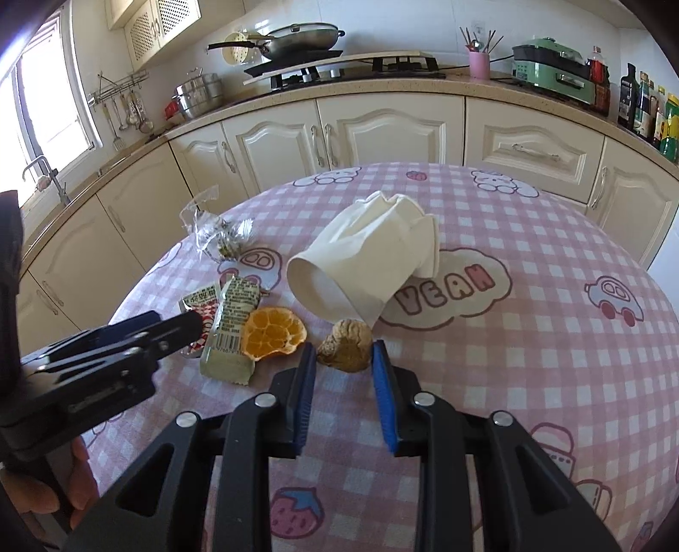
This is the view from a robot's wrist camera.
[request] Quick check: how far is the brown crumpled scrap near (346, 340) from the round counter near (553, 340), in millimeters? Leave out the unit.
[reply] 126
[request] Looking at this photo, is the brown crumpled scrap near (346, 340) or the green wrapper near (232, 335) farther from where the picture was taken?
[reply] green wrapper
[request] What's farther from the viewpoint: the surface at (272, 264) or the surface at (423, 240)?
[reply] surface at (272, 264)
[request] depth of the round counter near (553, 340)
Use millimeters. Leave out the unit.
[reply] 116
